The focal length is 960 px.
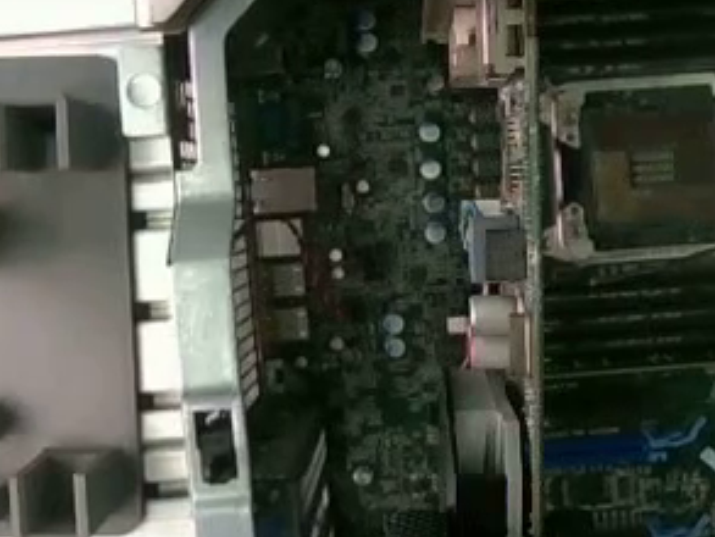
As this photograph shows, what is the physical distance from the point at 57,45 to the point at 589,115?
0.750ft

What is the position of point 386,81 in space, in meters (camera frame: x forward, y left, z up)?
(0.394, -0.013, 0.077)

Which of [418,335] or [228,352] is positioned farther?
[418,335]

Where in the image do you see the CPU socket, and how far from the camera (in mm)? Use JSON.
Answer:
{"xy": [657, 152], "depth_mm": 387}

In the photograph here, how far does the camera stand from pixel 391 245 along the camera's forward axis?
0.398 metres

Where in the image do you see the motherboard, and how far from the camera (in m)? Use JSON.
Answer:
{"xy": [377, 213], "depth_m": 0.398}

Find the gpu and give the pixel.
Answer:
(496, 460)

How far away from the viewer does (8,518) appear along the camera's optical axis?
0.428 m

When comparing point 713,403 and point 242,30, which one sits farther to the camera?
point 713,403

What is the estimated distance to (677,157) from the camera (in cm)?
38.6

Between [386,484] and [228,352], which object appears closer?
[228,352]

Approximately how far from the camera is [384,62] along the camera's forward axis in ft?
1.291

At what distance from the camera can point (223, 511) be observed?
259mm

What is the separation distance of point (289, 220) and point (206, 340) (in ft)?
0.414

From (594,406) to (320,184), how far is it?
14.7 centimetres

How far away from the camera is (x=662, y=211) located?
0.389m

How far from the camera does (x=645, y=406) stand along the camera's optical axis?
1.302ft

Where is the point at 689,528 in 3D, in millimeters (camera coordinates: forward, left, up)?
(390, -138, -108)

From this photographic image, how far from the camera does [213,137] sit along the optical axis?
0.266 m

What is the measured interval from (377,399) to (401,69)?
13.7 centimetres
